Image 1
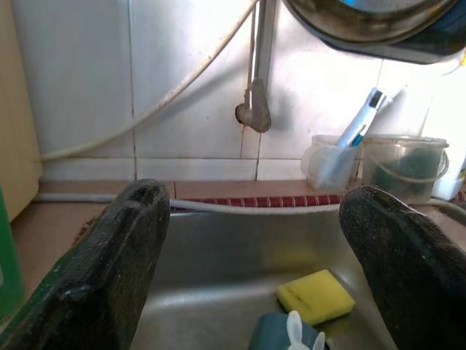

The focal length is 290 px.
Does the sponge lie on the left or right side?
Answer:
right
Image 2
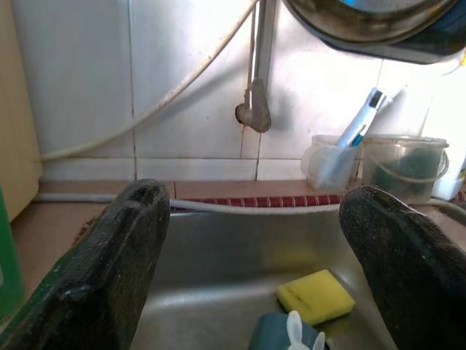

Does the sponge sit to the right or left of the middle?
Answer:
right
